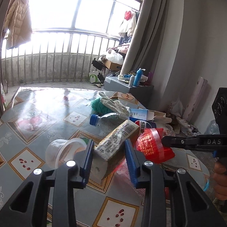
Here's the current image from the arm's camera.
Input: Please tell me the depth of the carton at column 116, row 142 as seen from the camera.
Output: about 0.122 m
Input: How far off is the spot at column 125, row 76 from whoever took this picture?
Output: about 1.179 m
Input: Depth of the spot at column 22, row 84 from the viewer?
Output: about 1.611 m
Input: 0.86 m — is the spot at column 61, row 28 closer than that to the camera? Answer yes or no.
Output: no
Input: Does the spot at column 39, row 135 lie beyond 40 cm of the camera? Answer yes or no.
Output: no
